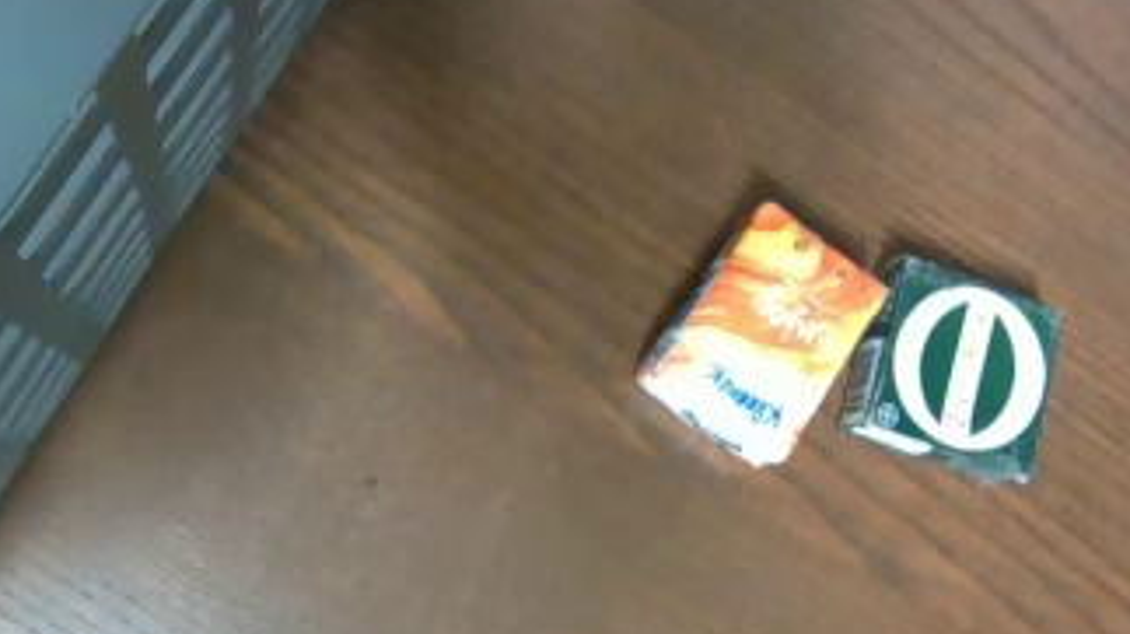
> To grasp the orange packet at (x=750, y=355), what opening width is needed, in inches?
Approximately 2.1 in.
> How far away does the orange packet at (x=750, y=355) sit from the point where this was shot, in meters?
The camera is 0.369 m from the orange packet at (x=750, y=355).
